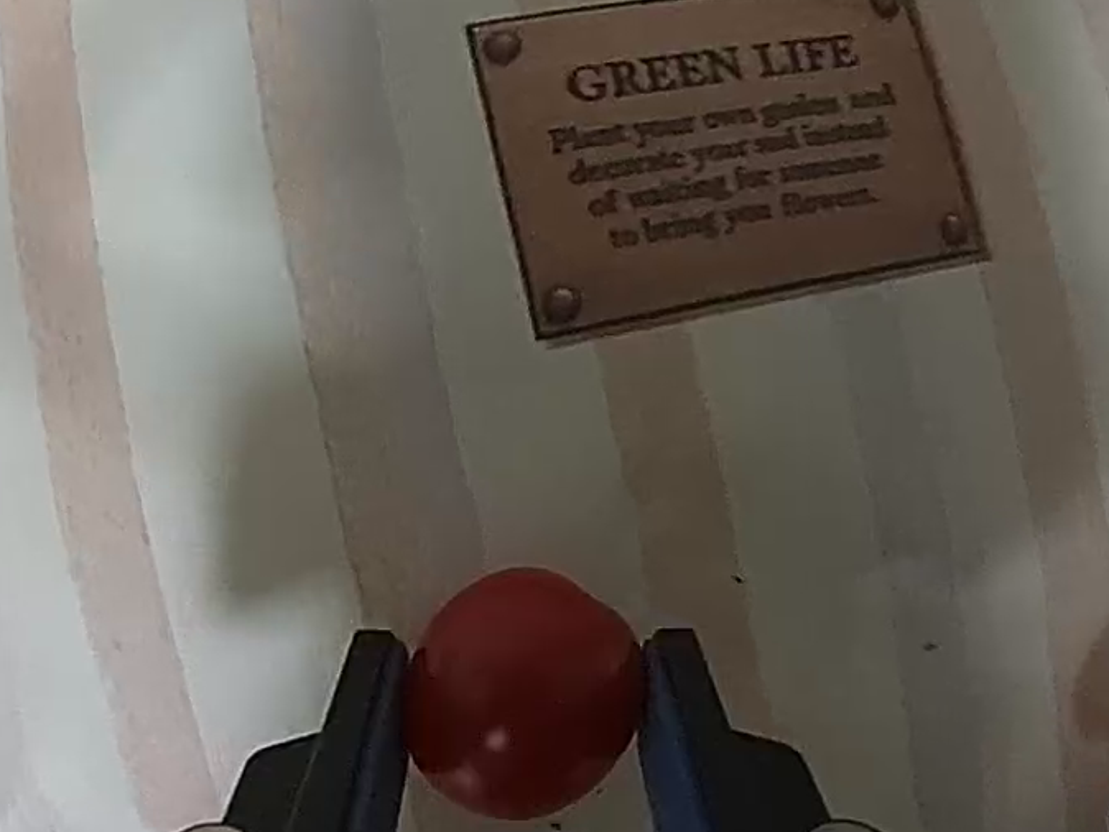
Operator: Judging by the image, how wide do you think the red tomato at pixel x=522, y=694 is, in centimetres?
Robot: 2.8
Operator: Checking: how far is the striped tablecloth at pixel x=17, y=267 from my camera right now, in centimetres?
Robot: 12.7
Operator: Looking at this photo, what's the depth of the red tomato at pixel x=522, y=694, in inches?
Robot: 4.3
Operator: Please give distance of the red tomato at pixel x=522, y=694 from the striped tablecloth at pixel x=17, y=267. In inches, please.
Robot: 3.5
